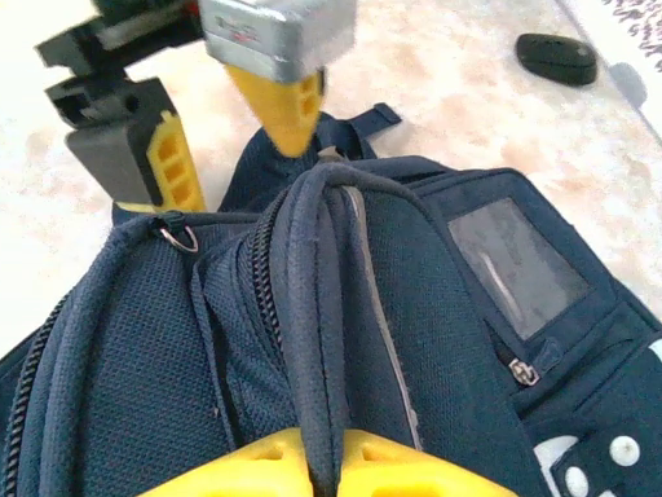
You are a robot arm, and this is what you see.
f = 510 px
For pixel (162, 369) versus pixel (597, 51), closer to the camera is pixel (162, 369).
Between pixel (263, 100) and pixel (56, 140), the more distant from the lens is pixel (56, 140).
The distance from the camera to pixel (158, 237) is 12.3 centimetres.
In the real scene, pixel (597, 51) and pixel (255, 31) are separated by 62.3 centimetres, point to point.
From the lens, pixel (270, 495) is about 6.8 centimetres away.
